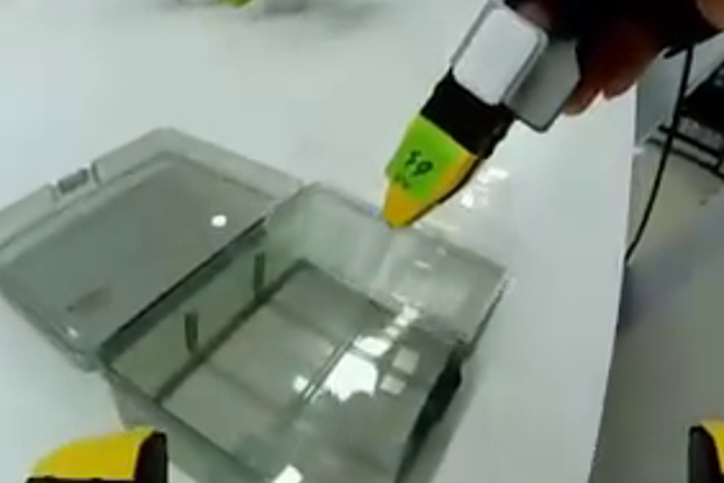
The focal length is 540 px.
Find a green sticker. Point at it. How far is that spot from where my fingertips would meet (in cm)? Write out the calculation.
Where the fingertips would meet: pixel (438, 451), depth ≈ 11.6 cm
Green sticker: pixel (430, 155), depth ≈ 20.3 cm
Ahead = object depth − fingertip depth = 20.3 − 11.6 = 8.7 cm
Right of the fingertips ≈ -0.1 cm
Down from the fingertips ≈ -7.4 cm
Straight-line distance = √(ahead² + right² + down²) = √(8.7² + (-0.1)² + (-7.4)²) = 11.4 cm
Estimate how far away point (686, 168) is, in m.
2.742
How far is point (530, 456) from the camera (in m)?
0.230
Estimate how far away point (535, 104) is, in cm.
20.1
